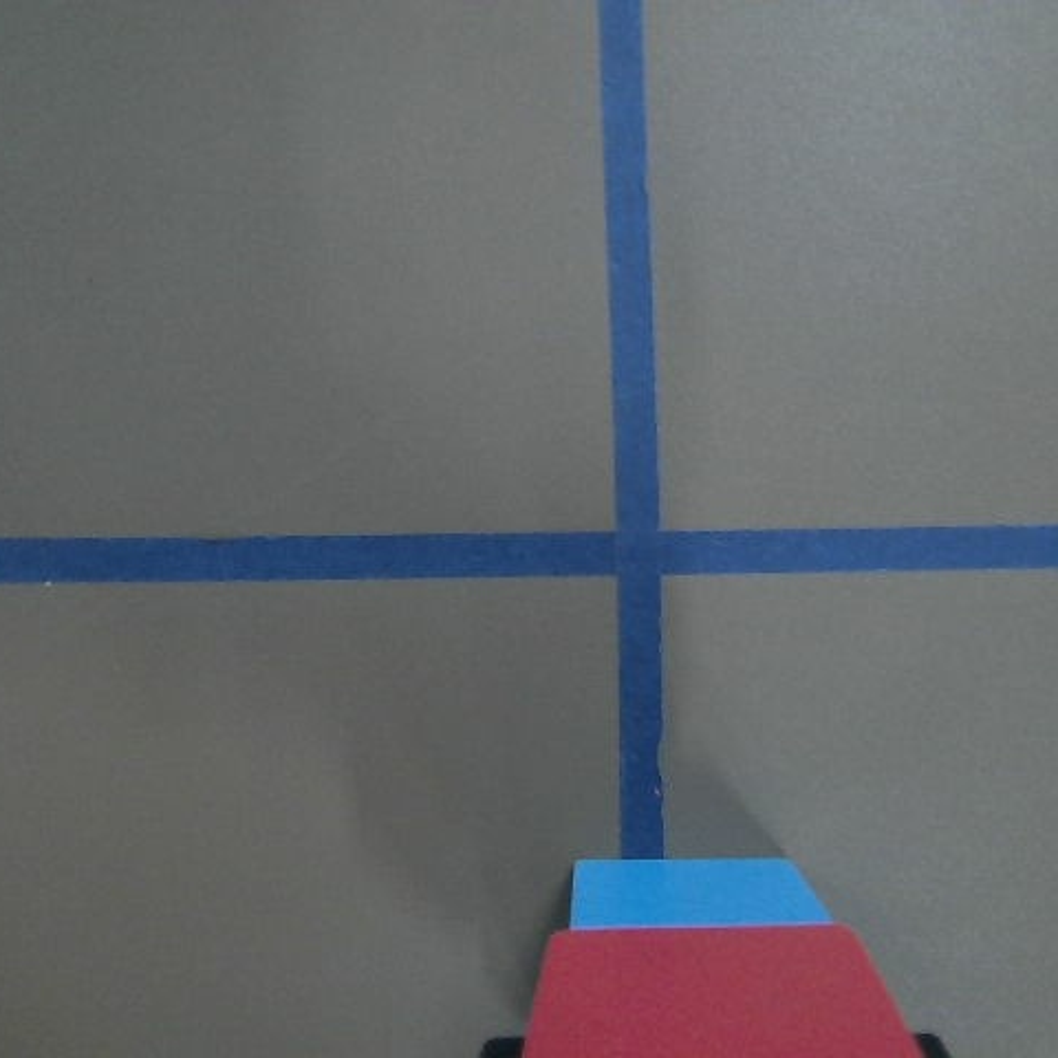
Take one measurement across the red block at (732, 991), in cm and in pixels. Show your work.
Physical size ≈ 5.2 cm
Edge pixels: (538, 991), (887, 991)
Size in pixels = 887 - 538 = 349 px
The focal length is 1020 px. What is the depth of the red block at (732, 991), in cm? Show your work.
Distance = focal length · physical size / size in pixels = 1020 · 5.2 / 349 = 15.2 cm
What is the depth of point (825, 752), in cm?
23.4
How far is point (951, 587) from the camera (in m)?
0.236
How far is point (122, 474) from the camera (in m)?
0.230
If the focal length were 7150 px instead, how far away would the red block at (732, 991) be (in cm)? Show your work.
Distance = focal length · physical size / size in pixels = 7150 · 5.2 / 349 = 106.5 cm
